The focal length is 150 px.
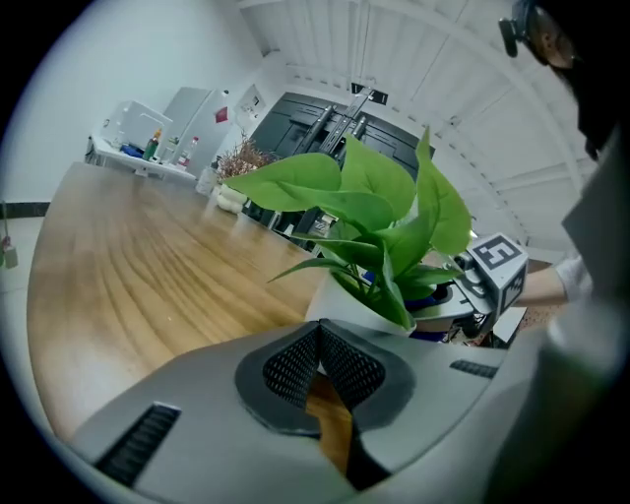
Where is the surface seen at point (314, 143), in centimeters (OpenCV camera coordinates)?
(-1.1, -64.2, 77.4)

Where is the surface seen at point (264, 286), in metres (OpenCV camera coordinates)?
(-0.076, 0.054, 0.209)

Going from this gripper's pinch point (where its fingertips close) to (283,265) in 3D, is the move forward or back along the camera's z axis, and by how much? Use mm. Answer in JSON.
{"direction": "forward", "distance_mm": 215}

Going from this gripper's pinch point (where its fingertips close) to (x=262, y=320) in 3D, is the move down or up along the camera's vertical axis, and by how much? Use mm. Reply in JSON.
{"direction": "down", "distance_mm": 23}

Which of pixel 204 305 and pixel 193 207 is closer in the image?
pixel 204 305

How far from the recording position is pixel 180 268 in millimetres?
139

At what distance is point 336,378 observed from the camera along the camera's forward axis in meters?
0.081

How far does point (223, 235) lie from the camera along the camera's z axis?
0.288 metres

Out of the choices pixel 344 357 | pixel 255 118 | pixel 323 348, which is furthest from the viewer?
pixel 255 118

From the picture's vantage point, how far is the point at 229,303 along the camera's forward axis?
0.142 m

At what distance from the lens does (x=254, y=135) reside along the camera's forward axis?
880mm

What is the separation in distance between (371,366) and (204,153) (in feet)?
6.172

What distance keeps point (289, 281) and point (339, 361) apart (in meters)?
0.201

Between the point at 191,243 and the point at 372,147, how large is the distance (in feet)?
2.901

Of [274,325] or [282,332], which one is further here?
[274,325]

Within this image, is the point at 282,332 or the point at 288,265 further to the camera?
the point at 288,265

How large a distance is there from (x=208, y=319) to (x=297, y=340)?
3.58 inches

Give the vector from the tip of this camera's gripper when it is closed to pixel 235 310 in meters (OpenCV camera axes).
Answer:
(-0.092, 0.010, 0.029)

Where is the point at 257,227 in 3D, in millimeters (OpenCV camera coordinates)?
(-208, -80, 502)

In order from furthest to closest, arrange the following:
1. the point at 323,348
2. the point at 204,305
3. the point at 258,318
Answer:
the point at 258,318 → the point at 204,305 → the point at 323,348

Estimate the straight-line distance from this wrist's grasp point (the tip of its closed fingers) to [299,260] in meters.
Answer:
0.315

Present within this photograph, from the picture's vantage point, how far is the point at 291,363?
0.236 feet

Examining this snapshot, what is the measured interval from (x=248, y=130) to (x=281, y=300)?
2.619 metres

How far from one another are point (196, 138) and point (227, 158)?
1.901ft

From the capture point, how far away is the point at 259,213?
2488 millimetres

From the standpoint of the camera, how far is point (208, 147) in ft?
3.662

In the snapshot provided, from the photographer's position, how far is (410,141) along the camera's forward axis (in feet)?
2.356
